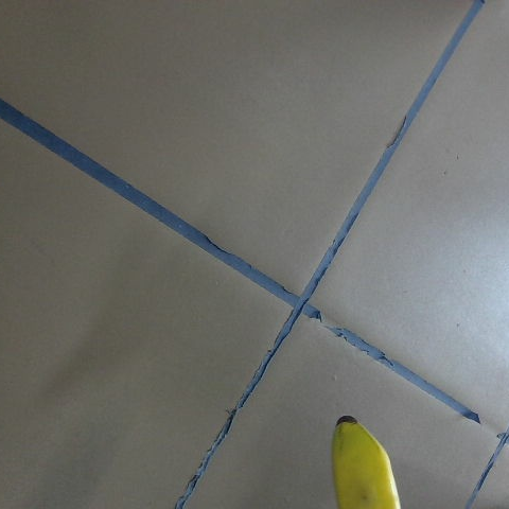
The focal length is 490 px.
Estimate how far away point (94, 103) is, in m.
0.32
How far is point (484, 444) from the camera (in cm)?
61.0
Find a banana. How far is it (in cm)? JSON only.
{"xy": [363, 471], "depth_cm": 25.9}
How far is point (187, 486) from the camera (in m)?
0.42
